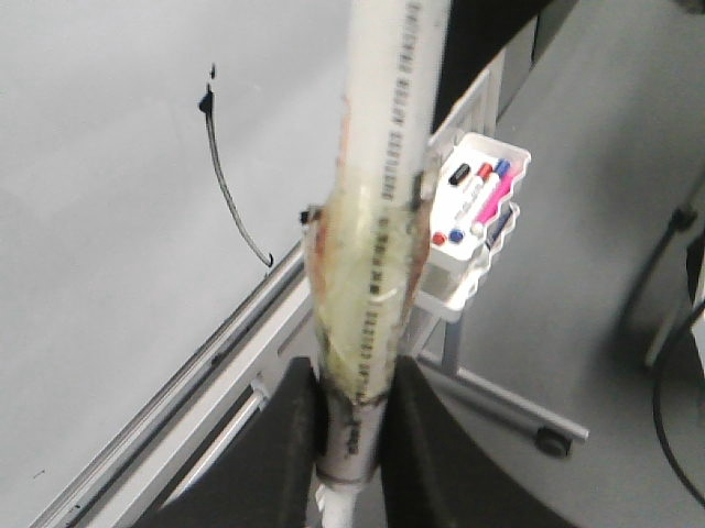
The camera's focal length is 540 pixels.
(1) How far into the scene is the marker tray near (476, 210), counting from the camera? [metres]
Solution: 0.628 metres.
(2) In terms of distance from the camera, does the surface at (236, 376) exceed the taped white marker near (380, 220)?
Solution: Yes.
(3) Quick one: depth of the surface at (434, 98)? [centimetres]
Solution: 7.5 centimetres.
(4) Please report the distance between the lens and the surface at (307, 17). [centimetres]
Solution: 31.8 centimetres.
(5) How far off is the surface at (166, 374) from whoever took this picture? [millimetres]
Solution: 317 millimetres.
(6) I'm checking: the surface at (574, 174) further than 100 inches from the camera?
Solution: No.
